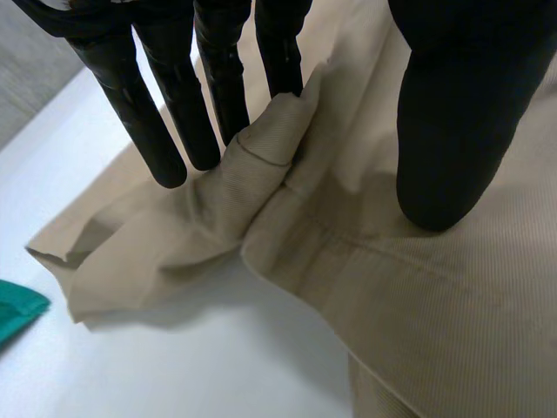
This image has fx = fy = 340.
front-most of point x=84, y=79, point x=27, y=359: point x=27, y=359
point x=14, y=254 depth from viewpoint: 0.31 meters
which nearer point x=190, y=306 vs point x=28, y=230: point x=190, y=306
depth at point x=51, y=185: 0.37 meters
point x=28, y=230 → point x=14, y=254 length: 0.03 meters
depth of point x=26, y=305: 0.24 meters
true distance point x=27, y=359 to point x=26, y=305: 0.04 meters
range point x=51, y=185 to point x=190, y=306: 0.28 meters
